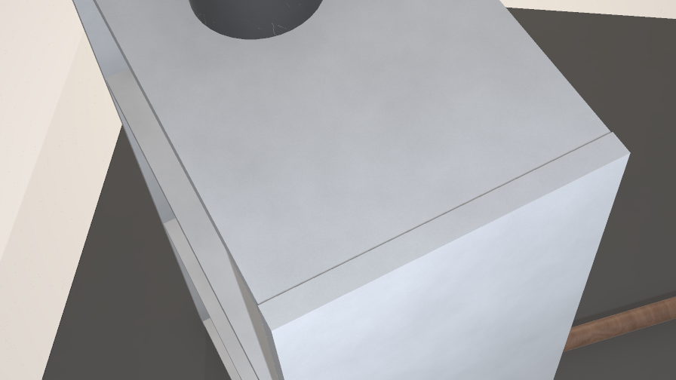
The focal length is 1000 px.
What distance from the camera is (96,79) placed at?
262.6 centimetres

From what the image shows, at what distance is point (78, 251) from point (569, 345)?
4.803 ft

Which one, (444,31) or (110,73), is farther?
(110,73)

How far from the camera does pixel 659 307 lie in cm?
119.6

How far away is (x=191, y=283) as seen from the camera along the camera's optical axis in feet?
3.767

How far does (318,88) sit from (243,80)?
39 millimetres

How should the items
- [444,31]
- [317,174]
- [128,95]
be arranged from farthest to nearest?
[128,95] → [444,31] → [317,174]

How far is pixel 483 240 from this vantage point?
473 millimetres

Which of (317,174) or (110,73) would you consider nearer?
(317,174)

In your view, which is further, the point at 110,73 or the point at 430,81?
the point at 110,73

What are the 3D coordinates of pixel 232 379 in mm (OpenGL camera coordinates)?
(-125, -225, -1189)

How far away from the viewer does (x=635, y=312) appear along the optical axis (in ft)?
3.920

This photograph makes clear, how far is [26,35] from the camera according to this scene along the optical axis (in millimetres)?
2721

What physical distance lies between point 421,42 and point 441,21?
18mm

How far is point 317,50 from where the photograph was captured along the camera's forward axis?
522mm

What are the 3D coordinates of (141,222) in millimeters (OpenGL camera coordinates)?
(-261, -43, -1332)

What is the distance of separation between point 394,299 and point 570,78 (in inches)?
39.91

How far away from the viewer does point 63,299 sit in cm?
228.5

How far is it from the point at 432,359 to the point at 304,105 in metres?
0.167

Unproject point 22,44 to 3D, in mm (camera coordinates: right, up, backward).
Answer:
(-853, 394, -2706)

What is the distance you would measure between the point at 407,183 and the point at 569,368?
2.576 feet

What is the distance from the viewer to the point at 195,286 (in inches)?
38.96

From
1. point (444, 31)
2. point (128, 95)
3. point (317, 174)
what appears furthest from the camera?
point (128, 95)
